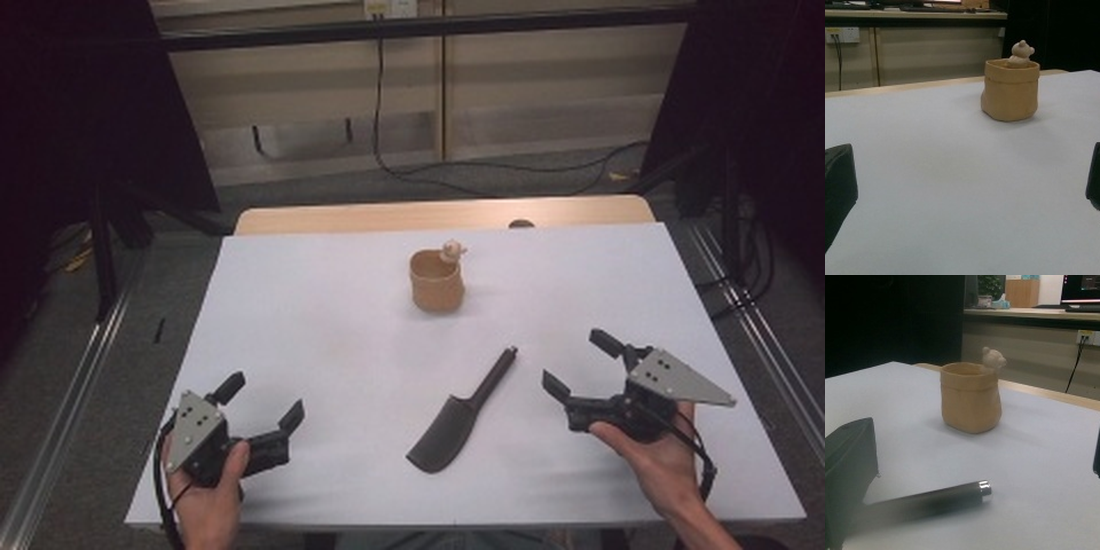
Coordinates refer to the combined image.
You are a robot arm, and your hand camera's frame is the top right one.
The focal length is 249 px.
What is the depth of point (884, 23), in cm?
137.7
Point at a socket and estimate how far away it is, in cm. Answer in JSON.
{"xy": [841, 35], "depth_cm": 131.4}
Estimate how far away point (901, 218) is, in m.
0.195
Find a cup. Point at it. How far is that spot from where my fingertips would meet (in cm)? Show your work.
Where the fingertips would meet: pixel (969, 152), depth ≈ 11.2 cm
Cup: pixel (1011, 88), depth ≈ 33.3 cm
Forward = object depth − fingertip depth = 33.3 − 11.2 = 22.1 cm
Right of the fingertips ≈ 7.7 cm
Down from the fingertips ≈ -7.2 cm
Distance = √(forward² + right² + down²) = √(22.1² + 7.7² + (-7.2)²) = 24.5 cm
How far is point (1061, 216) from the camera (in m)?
0.203
